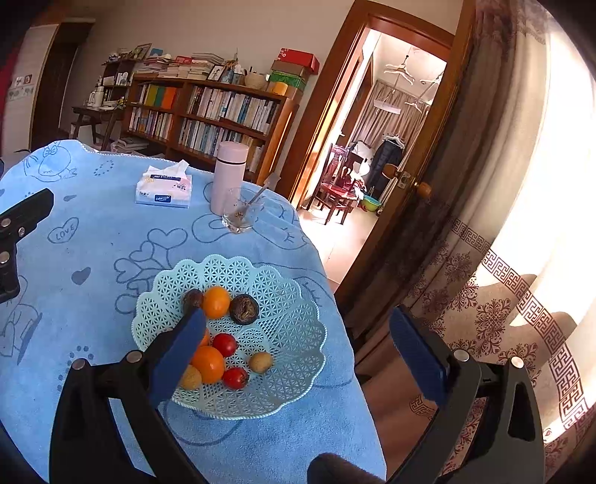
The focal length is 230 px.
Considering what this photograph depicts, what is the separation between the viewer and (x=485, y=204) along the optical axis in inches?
22.74

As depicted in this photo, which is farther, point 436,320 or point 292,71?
point 292,71

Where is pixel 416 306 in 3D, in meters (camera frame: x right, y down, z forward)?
(0.483, 0.247, 0.799)

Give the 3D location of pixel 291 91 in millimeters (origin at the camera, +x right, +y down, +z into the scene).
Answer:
(-25, -902, 1140)

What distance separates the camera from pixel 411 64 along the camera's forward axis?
6.925 ft

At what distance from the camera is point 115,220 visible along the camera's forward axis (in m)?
0.34

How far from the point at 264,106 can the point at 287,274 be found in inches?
48.09

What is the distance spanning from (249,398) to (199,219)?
14.31 inches

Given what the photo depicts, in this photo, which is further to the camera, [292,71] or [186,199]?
[292,71]

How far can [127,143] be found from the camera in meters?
1.55

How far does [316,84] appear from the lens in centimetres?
121.3

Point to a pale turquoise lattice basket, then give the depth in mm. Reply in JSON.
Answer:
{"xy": [283, 298], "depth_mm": 306}

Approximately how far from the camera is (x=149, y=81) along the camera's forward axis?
1.32 metres

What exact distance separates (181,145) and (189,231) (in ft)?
4.74

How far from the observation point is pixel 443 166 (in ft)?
2.72

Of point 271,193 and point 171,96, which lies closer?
point 271,193

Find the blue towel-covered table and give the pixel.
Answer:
(93,242)

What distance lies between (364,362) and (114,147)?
2.64m

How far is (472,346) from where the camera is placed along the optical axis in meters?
0.48
